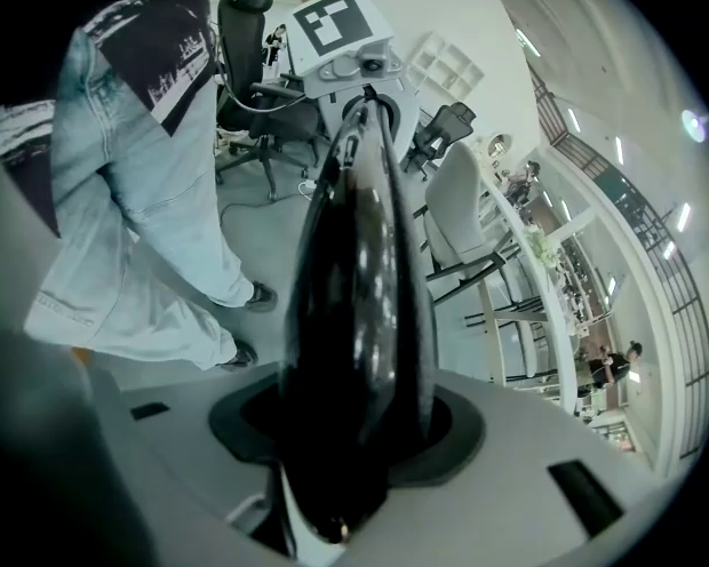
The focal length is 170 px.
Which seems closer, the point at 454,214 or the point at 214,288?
the point at 214,288

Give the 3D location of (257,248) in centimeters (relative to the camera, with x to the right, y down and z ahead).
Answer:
(-53.8, -19.2, 86.7)

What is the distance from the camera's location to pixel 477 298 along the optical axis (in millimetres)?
1682

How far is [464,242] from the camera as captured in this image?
58.8 centimetres

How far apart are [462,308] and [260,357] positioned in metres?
1.685

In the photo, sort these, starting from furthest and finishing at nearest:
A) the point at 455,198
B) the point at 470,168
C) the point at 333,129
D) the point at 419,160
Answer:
the point at 419,160 > the point at 455,198 > the point at 470,168 > the point at 333,129

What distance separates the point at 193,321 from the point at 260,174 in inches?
46.43

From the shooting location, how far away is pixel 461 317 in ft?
4.788

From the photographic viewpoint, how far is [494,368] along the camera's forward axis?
2.232ft

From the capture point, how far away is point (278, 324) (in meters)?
0.783

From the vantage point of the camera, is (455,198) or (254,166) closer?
(455,198)

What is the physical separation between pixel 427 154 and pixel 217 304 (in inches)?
123.22

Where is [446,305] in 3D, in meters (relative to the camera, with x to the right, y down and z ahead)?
(0.814, 0.201, 1.427)

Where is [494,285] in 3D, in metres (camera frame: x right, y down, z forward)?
(1.784, 0.037, 1.865)

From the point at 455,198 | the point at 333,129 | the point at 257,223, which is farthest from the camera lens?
the point at 257,223

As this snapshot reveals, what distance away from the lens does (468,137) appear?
7.974 feet

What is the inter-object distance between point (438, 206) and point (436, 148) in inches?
93.12

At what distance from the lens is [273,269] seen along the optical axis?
870mm

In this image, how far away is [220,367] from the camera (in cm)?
56.8

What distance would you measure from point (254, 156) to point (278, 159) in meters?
0.202

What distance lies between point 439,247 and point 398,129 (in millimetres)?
743

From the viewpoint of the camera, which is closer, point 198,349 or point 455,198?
point 198,349

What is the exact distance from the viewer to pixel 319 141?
1.541m
